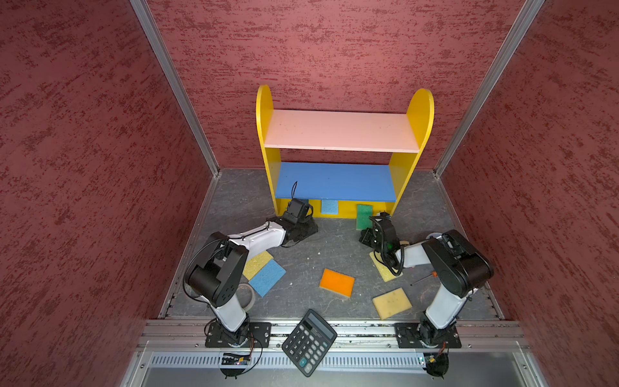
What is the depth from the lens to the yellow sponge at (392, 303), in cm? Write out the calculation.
Actual size ≈ 11.7 cm
Edges: (376, 309), (407, 297)
Size in pixels = √((407 − 376)² + (309 − 297)²) = 33 px
Focal length ≈ 230 px
Distance = focal length × actual size / size in pixels = 230 × 11.7 / 33 = 81.5 cm
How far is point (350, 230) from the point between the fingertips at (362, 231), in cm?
4.8
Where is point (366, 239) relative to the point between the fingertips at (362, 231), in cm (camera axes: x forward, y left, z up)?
-10.6, 0.3, -1.4
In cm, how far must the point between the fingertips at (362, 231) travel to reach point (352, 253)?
11.2
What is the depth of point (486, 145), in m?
0.933
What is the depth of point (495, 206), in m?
0.880
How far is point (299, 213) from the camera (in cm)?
74.6
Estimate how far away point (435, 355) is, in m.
0.730
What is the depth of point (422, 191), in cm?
115.8
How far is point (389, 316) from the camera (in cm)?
78.4
